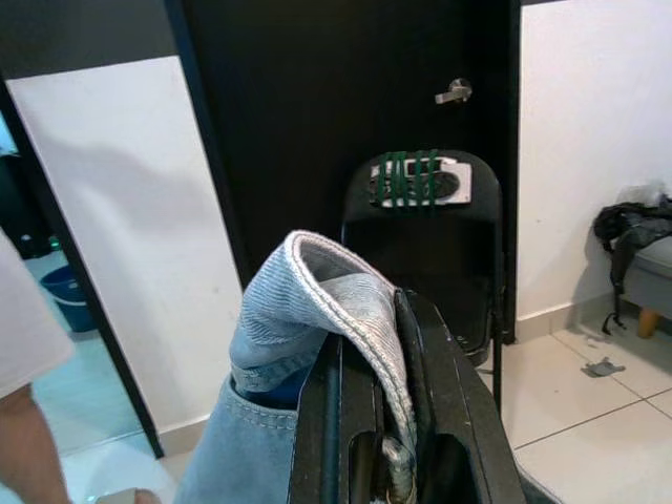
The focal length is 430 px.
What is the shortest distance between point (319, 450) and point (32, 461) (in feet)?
3.760

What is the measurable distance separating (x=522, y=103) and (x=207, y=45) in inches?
32.26

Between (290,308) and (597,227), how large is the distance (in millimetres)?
1510

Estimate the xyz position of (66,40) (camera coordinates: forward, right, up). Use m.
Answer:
(0.844, -0.539, 0.404)

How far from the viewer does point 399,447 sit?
69mm

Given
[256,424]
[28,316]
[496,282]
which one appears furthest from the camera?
[496,282]

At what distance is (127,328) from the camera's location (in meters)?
1.050

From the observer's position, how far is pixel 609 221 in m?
1.319

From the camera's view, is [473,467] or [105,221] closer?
[473,467]

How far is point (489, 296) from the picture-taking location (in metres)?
1.031

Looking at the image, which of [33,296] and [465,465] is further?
[33,296]

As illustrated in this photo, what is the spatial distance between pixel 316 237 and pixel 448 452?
47mm

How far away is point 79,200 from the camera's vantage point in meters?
0.932

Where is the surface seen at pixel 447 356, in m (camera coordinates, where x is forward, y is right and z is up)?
(0.078, 0.020, -0.021)

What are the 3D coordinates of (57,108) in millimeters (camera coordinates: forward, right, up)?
(872, -578, 279)

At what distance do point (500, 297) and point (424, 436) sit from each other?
1.036m

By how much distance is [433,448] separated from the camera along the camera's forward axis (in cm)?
6.6

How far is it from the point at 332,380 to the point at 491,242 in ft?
3.412

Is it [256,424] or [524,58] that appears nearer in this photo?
[256,424]

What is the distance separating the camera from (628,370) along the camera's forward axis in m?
1.230

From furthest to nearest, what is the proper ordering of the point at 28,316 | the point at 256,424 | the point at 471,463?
the point at 28,316
the point at 256,424
the point at 471,463

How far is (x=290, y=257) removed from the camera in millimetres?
80

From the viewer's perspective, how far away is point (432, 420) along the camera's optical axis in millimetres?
67
